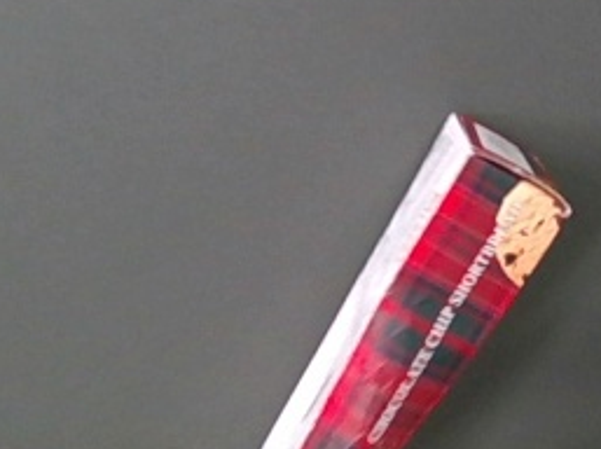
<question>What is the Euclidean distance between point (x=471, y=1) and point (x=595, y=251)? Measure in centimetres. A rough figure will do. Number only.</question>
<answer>14</answer>
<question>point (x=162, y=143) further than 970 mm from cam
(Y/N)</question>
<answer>N</answer>
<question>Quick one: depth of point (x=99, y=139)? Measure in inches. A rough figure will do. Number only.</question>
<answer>18</answer>
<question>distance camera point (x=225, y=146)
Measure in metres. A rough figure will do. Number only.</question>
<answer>0.44</answer>
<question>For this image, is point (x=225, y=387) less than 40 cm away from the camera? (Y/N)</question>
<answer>N</answer>
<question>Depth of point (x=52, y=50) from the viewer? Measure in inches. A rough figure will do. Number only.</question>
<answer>17</answer>
